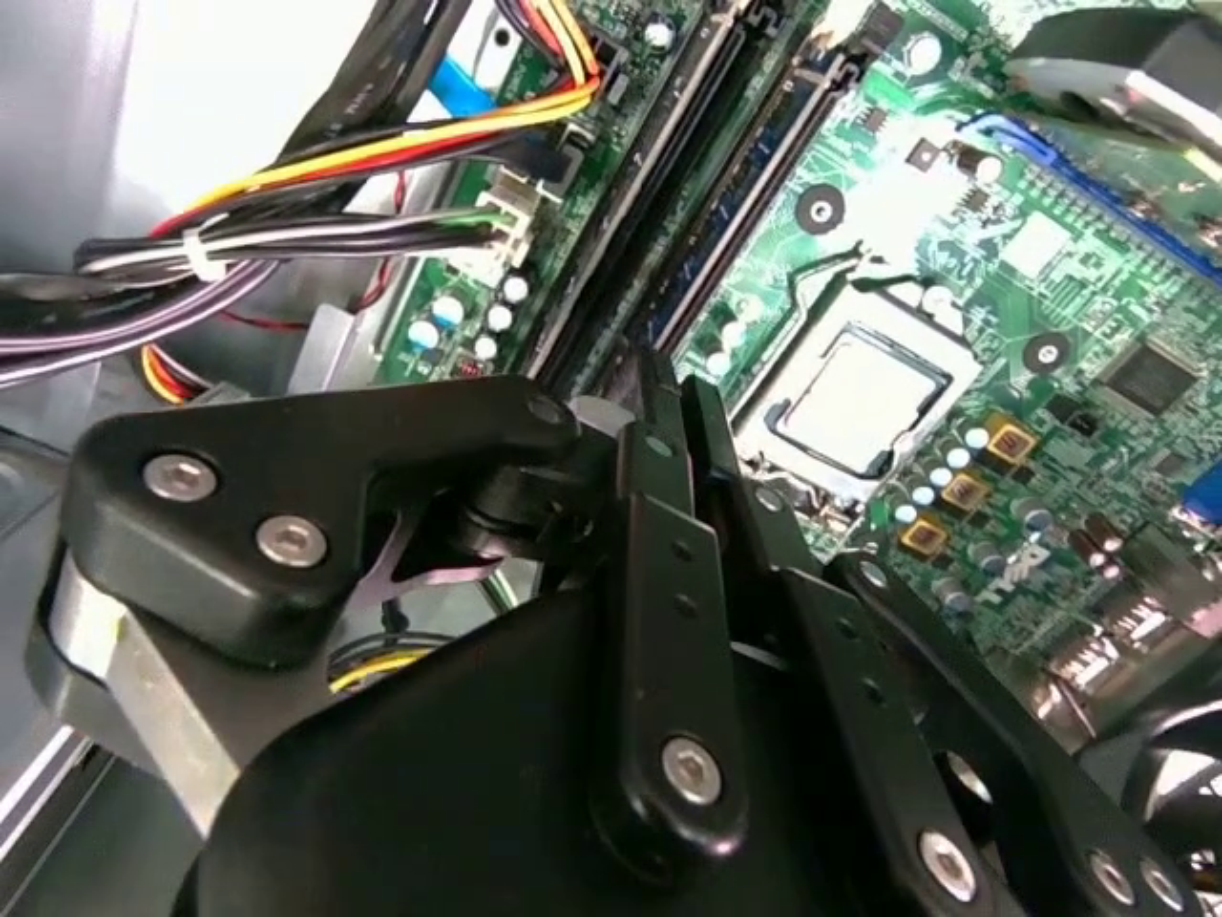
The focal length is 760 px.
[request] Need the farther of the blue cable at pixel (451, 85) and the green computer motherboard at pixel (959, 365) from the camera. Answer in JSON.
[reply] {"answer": "green computer motherboard"}
